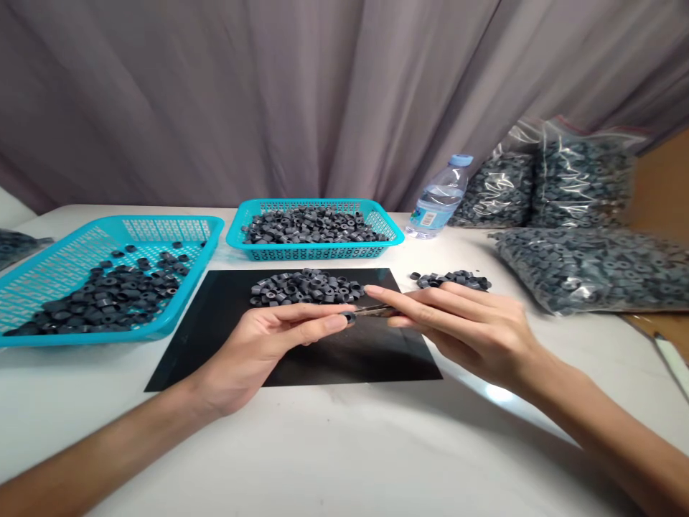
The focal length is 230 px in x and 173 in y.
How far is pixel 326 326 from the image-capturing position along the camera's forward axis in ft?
0.595

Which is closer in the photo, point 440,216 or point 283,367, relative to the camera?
point 283,367

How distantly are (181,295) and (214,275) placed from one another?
101mm

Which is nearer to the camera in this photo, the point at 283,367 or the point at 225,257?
the point at 283,367

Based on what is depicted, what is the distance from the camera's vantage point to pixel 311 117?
0.384 meters

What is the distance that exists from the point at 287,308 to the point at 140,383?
18.3 cm

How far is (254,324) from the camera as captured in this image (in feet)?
0.621

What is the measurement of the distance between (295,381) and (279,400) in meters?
0.027

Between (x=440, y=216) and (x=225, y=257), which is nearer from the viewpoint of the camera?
(x=225, y=257)

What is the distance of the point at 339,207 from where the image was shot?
490 mm

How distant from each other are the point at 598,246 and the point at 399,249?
0.870 ft

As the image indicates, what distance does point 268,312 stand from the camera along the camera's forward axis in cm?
19.7

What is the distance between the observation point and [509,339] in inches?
6.15

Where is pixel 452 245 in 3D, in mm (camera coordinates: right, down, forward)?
(213, -33, 481)

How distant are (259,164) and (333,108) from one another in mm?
185

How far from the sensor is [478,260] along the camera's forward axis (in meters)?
0.450

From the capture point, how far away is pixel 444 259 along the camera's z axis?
437 millimetres

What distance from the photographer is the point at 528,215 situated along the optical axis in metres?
0.520

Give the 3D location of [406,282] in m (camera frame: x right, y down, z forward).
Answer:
(0.095, 0.051, 0.371)

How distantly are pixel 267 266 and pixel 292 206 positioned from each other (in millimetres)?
200

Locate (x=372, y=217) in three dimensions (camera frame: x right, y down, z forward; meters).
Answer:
(0.055, -0.110, 0.474)
